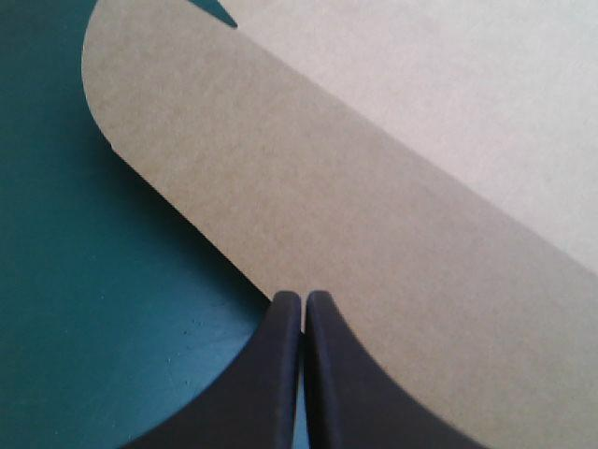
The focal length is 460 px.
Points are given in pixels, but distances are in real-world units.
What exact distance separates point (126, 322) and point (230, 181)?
88 millimetres

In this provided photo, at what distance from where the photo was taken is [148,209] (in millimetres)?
274

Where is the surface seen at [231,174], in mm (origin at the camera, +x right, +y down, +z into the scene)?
(-33, -14, 229)

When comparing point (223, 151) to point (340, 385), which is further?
point (223, 151)

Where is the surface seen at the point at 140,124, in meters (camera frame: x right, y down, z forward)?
(-0.085, -0.042, 0.250)

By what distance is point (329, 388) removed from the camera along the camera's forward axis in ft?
0.25

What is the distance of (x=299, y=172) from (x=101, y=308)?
0.12 m

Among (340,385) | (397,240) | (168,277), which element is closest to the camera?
(340,385)

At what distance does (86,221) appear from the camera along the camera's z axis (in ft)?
0.87

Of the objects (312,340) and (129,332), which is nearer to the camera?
(312,340)

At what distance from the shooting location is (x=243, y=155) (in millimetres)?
229

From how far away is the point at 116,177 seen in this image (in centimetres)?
28.6

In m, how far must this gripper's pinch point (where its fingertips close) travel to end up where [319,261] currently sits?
0.09

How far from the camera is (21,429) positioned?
0.20m

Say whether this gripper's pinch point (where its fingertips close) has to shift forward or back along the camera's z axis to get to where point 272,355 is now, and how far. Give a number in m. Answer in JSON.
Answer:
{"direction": "back", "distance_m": 0.036}

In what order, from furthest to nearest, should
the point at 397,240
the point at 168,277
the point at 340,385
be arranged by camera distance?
the point at 168,277
the point at 397,240
the point at 340,385

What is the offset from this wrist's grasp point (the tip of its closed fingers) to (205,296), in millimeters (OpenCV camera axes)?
(-50, 18, 122)

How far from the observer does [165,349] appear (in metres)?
0.23

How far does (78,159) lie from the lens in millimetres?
292

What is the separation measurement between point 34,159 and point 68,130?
1.15 inches

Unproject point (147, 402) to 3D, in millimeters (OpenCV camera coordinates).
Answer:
(-68, 91, 212)

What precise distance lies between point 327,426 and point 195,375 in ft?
0.56

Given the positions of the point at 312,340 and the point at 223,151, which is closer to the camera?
the point at 312,340

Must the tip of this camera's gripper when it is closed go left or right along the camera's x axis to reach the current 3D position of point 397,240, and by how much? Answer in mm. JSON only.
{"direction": "right", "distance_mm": 43}

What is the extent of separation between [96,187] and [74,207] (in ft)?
0.06

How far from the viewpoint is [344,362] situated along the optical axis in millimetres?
84
